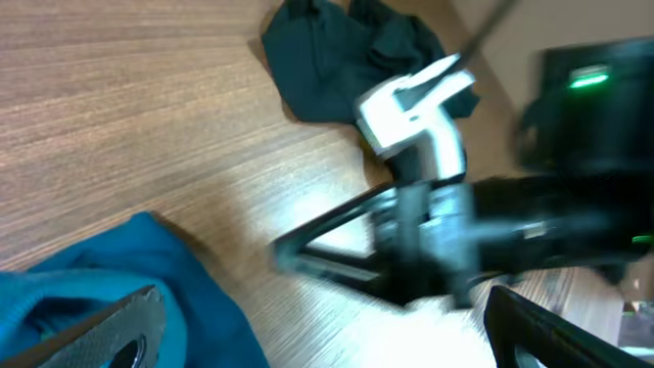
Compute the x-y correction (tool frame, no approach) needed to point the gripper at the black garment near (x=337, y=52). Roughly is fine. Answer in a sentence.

Go 11 millimetres to the right and 42 millimetres up.

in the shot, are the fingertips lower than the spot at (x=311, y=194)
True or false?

True.

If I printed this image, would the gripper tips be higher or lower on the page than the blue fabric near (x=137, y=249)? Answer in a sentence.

In the image, the gripper tips appear lower than the blue fabric near (x=137, y=249).

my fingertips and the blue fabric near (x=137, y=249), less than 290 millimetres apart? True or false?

True

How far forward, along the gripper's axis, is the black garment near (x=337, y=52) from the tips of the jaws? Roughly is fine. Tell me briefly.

328 millimetres.

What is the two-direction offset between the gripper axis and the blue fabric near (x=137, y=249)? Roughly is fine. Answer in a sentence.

To center the blue fabric near (x=137, y=249) on the tool axis, the gripper moves 120 millimetres to the left and 57 millimetres down.

